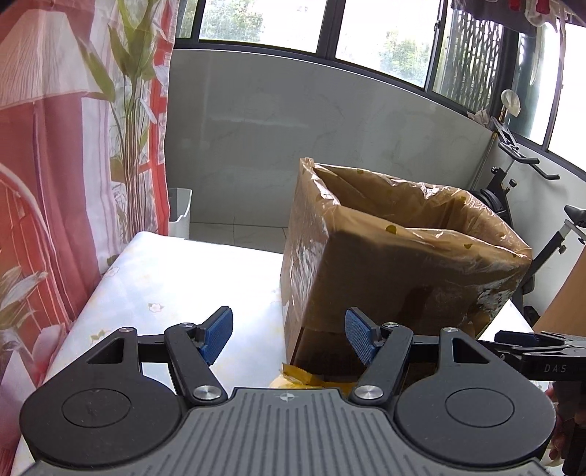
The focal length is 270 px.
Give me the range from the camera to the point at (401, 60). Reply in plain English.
That's 132cm.
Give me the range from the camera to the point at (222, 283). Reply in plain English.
That's 46cm.
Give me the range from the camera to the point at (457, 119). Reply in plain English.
That's 144cm.
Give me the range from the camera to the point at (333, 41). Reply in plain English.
That's 122cm.
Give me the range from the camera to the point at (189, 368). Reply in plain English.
That's 7cm.
